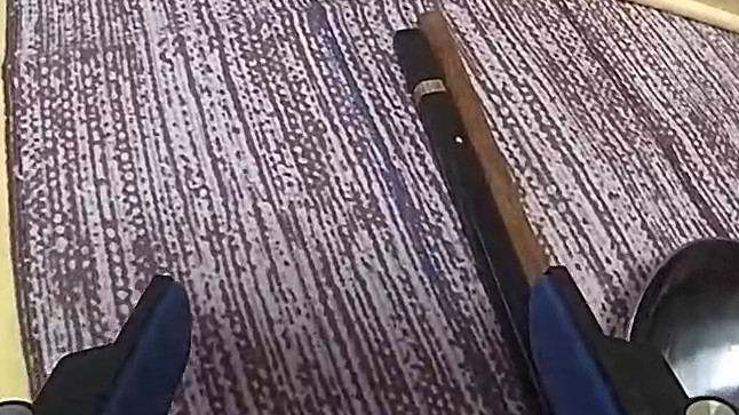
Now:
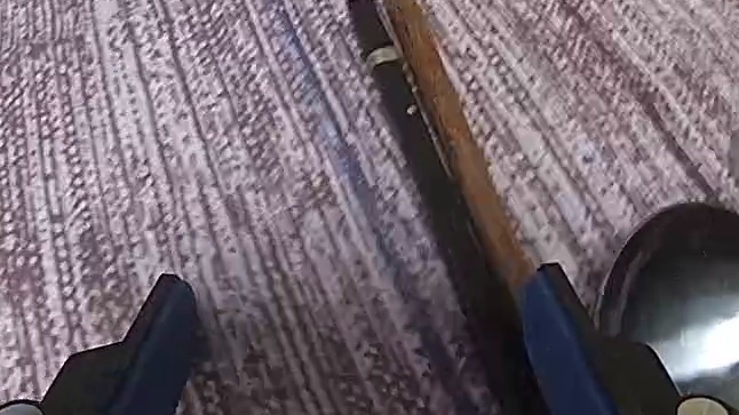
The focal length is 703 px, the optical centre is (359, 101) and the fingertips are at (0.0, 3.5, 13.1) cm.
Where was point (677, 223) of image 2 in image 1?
[693, 258]
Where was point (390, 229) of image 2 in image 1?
[435, 250]
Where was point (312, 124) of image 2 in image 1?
[361, 147]
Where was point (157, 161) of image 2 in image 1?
[210, 173]
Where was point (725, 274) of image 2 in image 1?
[737, 304]
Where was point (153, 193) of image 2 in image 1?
[207, 205]
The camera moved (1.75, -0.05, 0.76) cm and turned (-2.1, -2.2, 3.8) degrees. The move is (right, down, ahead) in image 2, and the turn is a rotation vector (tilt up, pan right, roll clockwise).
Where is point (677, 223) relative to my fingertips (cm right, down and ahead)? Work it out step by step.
In image 1: (693, 258)
Lens distortion: too large to triangulate
Depth ≈ 11.9 cm
Right of the camera ≈ 5.9 cm
Down from the camera ≈ 2.2 cm
From the fingertips = (right, down, depth) − fingertips = (5.9, 2.2, 11.9) − (0.0, 3.5, 13.1) = (5.9, -1.3, -1.2) cm
Between the fingers? no
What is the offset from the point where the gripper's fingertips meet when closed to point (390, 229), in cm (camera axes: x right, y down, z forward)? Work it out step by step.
In image 1: (435, 250)
Lens distortion: small
With the camera's turn undone = (435, 250) rotated by (2.1, 2.2, -3.8) degrees = (471, 218)
Shift in x = 471 − 390 = 81 px
Pixels from centre = 471 − 359 = 112 px
Depth = (focal length × move right − pixels from centre × move ahead) ÷ shift = (703 × 1.75 − 112 × 0.76) ÷ 81 = (1230.25 − 85.12) ÷ 81 = 1145.13 ÷ 81 = 14.1 cm
Right of the camera = (x − centre x) × depth ÷ focal length = (390 − 359) × 14.1 ÷ 703 = 0.6 cm
Down from the camera = (y − centre y) × depth ÷ focal length = (229 − 101) × 14.1 ÷ 703 = 2.6 cm
From the fingertips = (right, down, depth) − fingertips = (0.6, 2.6, 14.1) − (0.0, 3.5, 13.1) = (0.6, -0.9, 1.0) cm
Between the fingers? maybe
